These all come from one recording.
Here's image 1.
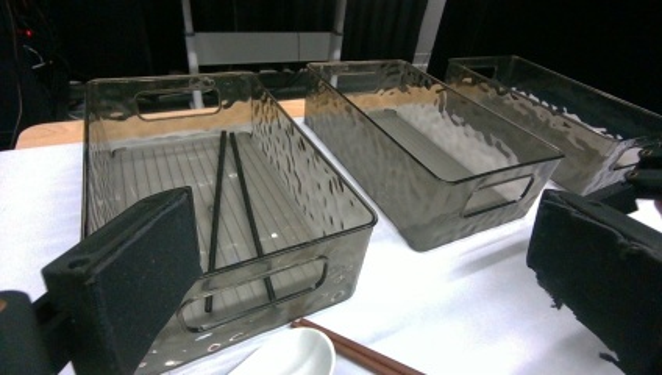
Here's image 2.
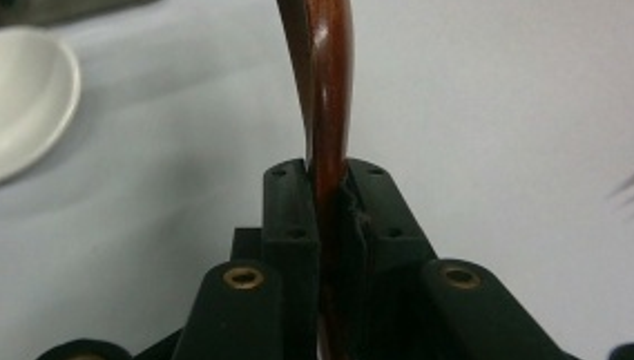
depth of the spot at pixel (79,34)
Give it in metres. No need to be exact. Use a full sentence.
The depth of the spot at pixel (79,34) is 0.15 m.

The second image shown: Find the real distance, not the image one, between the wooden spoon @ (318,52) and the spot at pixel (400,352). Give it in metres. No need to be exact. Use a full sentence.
The actual distance between the wooden spoon @ (318,52) and the spot at pixel (400,352) is close to 0.06 m.

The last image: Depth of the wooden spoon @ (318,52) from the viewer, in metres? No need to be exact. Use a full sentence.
Along the camera's viewing axis, the wooden spoon @ (318,52) is 0.09 m out.

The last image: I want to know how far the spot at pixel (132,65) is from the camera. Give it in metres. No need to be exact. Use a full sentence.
The range from the camera to the spot at pixel (132,65) is 0.15 m.

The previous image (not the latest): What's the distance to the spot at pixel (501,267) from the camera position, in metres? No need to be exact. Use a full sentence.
In camera coordinates, the spot at pixel (501,267) has a depth of 0.29 m.

